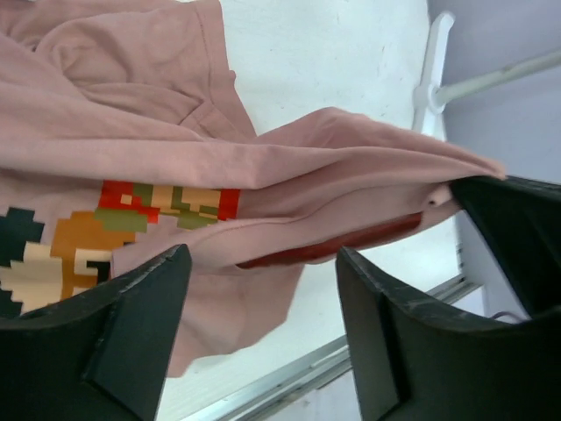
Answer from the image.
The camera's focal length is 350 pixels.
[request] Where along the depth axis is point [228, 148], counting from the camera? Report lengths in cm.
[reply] 24.9 cm
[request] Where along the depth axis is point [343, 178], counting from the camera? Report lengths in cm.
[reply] 21.3 cm
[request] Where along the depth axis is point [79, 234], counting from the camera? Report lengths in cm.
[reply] 22.9 cm
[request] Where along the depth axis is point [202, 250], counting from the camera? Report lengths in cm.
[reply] 22.6 cm
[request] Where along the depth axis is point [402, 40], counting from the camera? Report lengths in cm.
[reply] 58.3 cm
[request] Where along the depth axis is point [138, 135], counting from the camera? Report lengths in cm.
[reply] 26.2 cm
